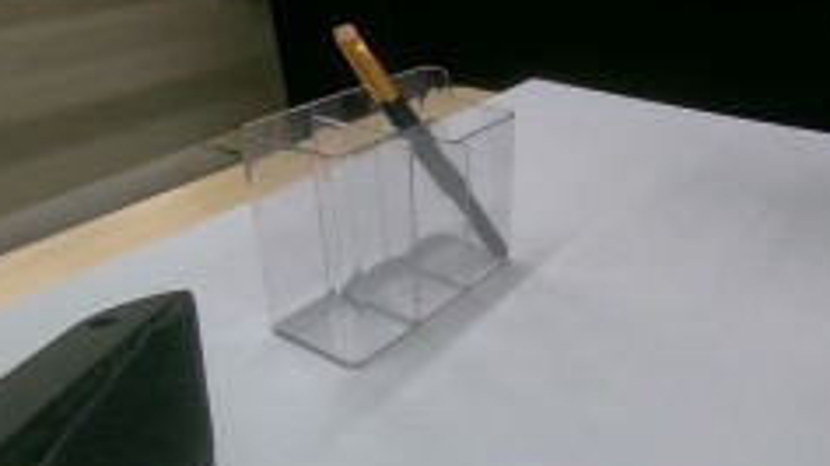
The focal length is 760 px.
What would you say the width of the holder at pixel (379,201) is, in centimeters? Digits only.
12.7
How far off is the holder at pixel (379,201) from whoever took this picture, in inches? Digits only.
12.4
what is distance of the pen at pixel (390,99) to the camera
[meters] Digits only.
0.372
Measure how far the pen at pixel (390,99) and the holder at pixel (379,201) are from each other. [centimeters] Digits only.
8.0
